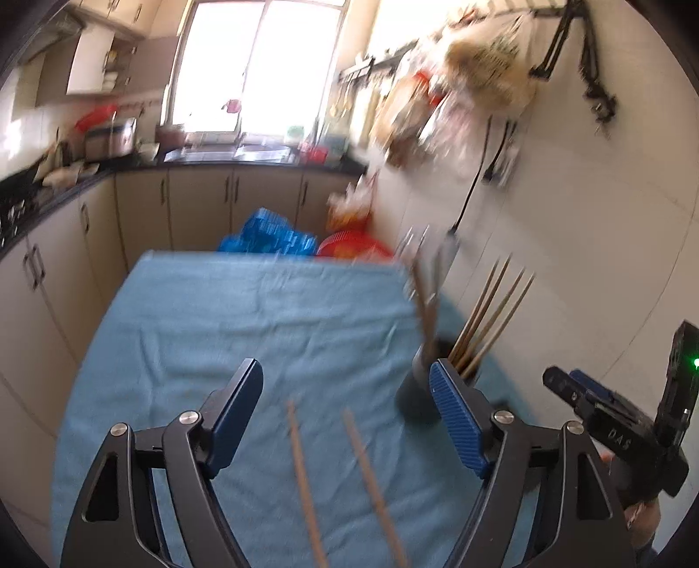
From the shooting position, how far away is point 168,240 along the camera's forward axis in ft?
4.107

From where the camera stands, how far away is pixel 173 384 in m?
0.275

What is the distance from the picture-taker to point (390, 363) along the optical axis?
1.307ft

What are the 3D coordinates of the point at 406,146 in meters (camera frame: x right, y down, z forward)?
(0.228, -0.560, 0.912)

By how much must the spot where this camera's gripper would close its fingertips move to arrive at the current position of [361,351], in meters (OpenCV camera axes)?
(0.023, 0.058, 0.277)

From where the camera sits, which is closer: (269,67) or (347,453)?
(347,453)

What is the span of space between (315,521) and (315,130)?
1948mm

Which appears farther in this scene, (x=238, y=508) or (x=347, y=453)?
(x=347, y=453)

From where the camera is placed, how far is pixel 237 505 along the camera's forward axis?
18.5 centimetres

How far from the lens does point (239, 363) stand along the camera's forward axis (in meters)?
0.334

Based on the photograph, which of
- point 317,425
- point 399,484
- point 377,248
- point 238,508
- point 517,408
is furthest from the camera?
point 377,248

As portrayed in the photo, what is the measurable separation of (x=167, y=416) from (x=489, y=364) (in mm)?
519

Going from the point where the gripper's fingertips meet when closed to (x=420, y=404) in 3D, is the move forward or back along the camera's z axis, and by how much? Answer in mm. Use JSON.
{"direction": "forward", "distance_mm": 157}

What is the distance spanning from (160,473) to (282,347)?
0.248m

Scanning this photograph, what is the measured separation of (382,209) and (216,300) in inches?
37.33

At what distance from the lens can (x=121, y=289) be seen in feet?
1.212

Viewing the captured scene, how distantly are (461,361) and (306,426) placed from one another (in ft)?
0.664

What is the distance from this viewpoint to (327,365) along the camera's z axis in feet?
1.217

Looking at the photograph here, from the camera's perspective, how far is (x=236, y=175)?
119.1cm

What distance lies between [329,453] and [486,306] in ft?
0.840

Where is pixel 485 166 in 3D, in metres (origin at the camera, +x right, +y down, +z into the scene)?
(0.366, -0.332, 0.589)

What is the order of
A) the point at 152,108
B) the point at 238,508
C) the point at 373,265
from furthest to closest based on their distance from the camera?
the point at 152,108 → the point at 373,265 → the point at 238,508

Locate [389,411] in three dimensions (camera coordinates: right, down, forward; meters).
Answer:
(0.055, 0.158, 0.327)

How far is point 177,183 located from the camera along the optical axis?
43.30 inches

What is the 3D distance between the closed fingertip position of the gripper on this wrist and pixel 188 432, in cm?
8.4

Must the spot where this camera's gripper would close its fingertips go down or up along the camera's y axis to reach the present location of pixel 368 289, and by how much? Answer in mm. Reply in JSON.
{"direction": "up", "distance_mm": 39}
